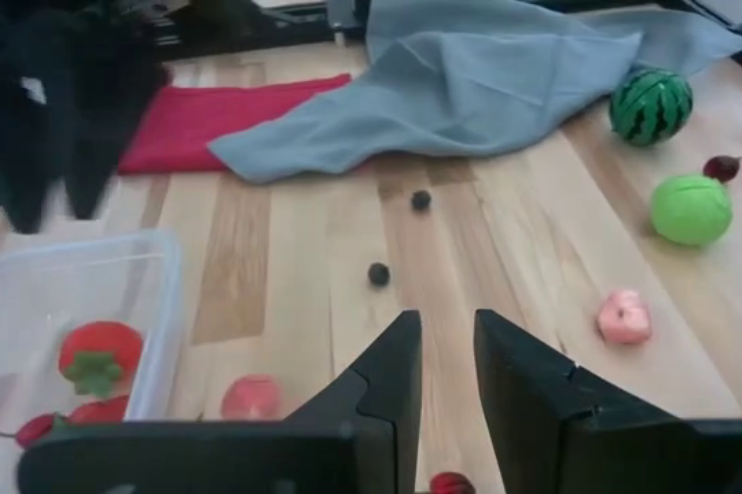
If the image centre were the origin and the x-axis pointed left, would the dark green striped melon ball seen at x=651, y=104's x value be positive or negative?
negative
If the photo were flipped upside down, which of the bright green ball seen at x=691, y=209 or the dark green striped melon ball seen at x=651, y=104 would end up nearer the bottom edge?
the dark green striped melon ball
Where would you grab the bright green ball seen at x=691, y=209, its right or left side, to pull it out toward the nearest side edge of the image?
right
